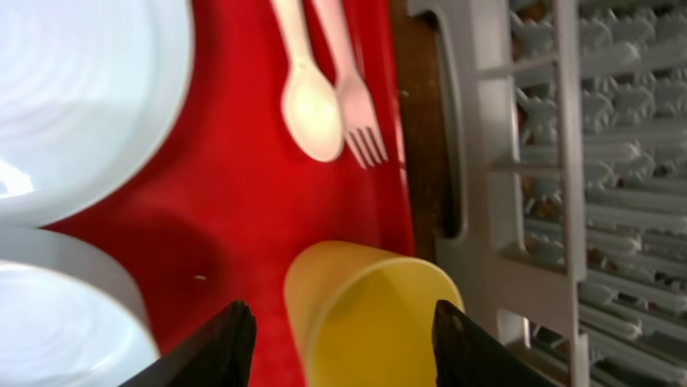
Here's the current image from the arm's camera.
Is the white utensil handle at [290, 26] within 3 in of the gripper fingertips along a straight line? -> No.
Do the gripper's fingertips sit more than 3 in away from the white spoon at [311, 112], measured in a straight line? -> Yes.
